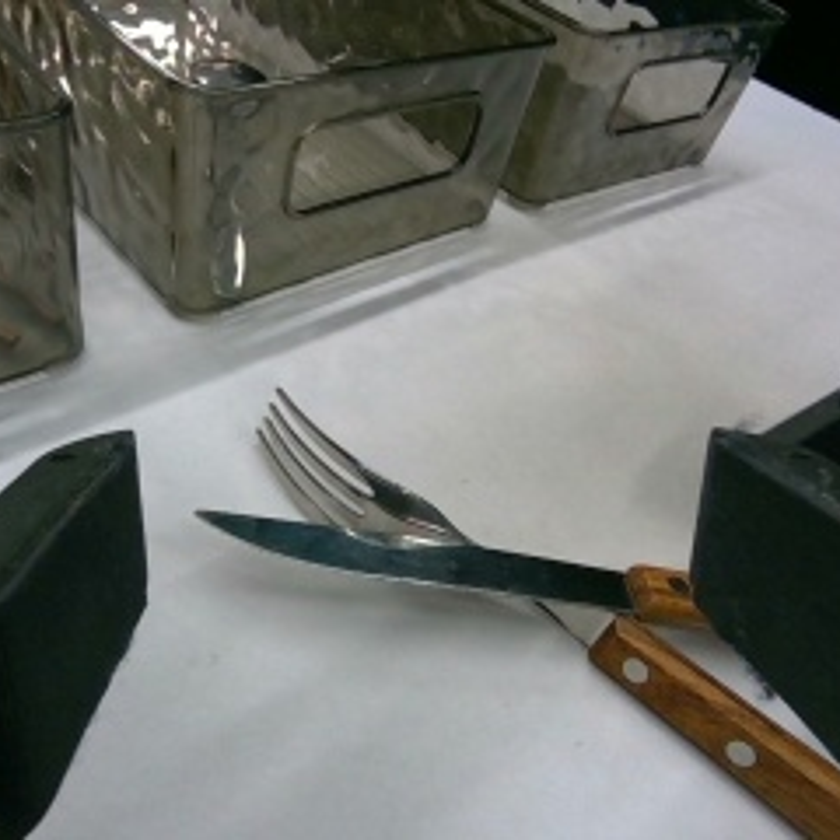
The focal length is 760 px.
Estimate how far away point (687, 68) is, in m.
0.330
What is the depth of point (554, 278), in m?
0.301
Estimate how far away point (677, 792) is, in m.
0.165
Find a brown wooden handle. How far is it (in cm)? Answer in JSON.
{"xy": [806, 789], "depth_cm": 15.7}
